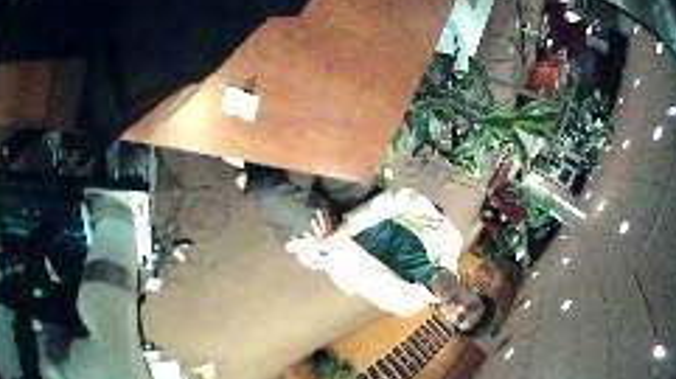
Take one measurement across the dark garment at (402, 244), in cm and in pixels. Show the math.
True size ~ 17.5 cm
Opposite edges: (386, 266), (412, 232)
Apparent size = sqrt((412 - 386)**2 + (266 - 232)**2) = 43 px
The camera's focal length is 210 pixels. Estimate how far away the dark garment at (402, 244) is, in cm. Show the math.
Distance = focal length * true size / apparent size = 210 * 17.5 / 43 = 85.5 cm
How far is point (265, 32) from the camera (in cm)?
24.3
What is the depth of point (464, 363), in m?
3.644
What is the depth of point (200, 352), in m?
1.694
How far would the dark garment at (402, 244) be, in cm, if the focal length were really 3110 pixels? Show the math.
Distance = focal length * true size / apparent size = 3110 * 17.5 / 43 = 1265.7 cm
